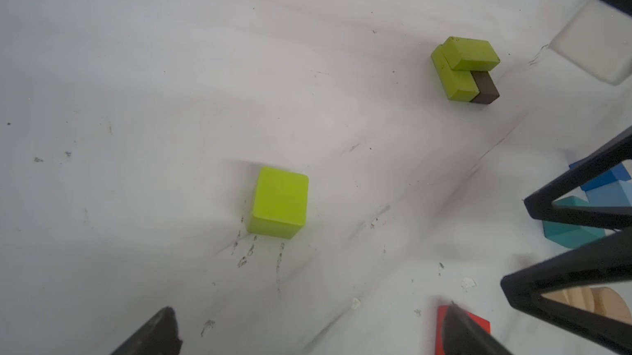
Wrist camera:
Query: Sorting objects by depth in ascending order, with depth measured from the camera, which comes last, the yellow-green block at x=278, y=218 or the blue block at x=617, y=192?
Result: The blue block.
Query: If the yellow-green block at x=278, y=218 and the blue block at x=617, y=192 were accidentally swapped, on which side of the yellow-green block at x=278, y=218 would the blue block at x=617, y=192 then be, left or right?
Result: Left.
Query: If the yellow-green block at x=278, y=218 and the blue block at x=617, y=192 were towed in a line straight toward the camera, would the blue block at x=617, y=192 be in front?
Result: No.
Query: From the camera's angle, does the blue block at x=617, y=192 head right if it's pushed at the yellow-green block at x=278, y=218?
Result: No.
